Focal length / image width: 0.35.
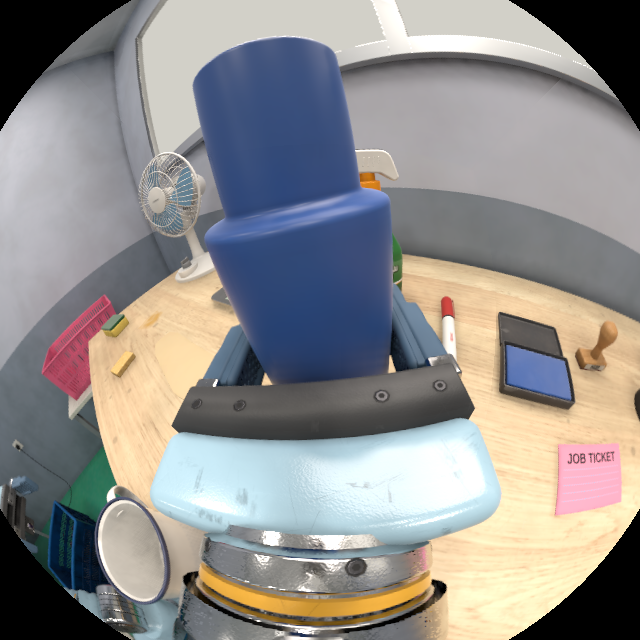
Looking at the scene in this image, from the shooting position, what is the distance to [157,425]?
0.219 meters

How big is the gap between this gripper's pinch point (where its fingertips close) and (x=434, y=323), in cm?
20.3

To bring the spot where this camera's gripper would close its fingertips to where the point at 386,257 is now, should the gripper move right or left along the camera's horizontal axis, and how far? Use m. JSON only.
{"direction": "right", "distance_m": 0.020}

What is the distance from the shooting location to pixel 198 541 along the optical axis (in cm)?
9.2

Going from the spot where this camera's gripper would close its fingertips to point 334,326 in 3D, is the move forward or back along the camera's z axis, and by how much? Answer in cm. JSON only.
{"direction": "back", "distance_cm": 7.9}

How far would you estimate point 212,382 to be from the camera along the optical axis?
0.086m

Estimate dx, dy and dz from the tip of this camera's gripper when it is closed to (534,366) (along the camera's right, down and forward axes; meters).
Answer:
(0.248, 0.062, 0.019)

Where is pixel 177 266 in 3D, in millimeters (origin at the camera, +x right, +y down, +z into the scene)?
(-963, -362, 1273)

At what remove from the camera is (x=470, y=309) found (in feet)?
0.948

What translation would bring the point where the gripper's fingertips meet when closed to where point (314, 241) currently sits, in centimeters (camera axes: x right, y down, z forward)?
(-0.4, -1.3, -9.8)

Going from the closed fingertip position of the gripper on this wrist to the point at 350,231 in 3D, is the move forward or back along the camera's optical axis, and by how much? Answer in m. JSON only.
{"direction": "back", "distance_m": 0.096}

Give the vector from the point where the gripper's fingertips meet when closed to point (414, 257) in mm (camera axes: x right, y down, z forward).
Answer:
(203, -129, 292)

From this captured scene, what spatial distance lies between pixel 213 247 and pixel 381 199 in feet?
0.184

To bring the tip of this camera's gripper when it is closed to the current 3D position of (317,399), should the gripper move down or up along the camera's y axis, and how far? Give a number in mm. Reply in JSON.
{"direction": "down", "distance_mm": 30}

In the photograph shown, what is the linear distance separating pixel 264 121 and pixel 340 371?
9.1cm

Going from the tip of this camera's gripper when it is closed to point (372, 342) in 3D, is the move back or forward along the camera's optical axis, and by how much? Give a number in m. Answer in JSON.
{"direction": "back", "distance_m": 0.065}

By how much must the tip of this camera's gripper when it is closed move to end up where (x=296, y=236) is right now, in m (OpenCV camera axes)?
(-0.009, -0.014, -0.099)

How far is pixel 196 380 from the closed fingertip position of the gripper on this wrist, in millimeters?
232

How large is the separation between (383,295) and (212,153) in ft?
0.257

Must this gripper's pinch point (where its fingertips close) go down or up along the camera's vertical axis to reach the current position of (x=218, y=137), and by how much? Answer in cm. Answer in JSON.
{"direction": "up", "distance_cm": 4.7}
